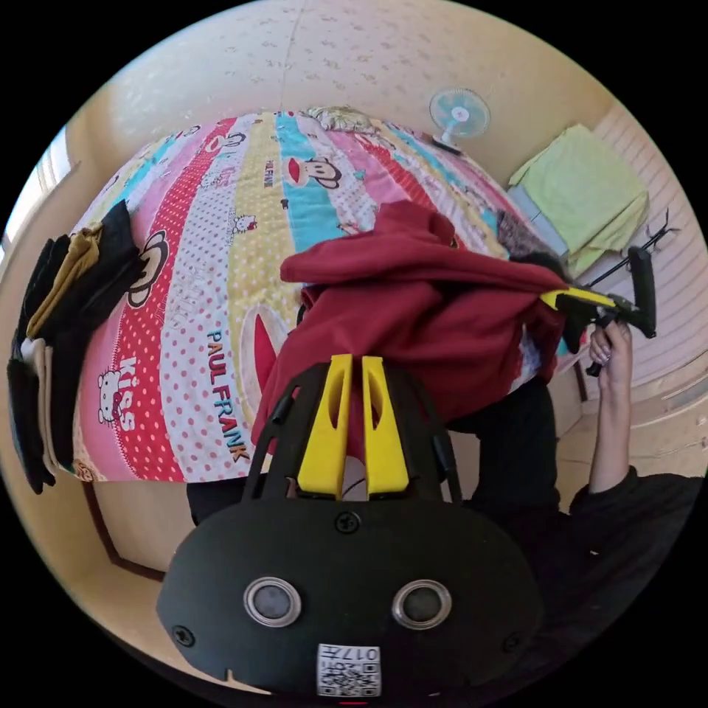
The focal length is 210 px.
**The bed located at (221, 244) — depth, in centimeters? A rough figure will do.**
32 cm, roughly.

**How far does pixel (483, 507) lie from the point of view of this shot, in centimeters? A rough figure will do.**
It's roughly 39 cm from the lens.

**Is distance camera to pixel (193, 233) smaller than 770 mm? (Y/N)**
Y

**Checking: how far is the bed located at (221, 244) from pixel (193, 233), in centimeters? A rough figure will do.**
approx 10 cm

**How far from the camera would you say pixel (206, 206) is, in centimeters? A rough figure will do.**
That's 35 cm.

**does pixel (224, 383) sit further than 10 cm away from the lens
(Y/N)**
Y

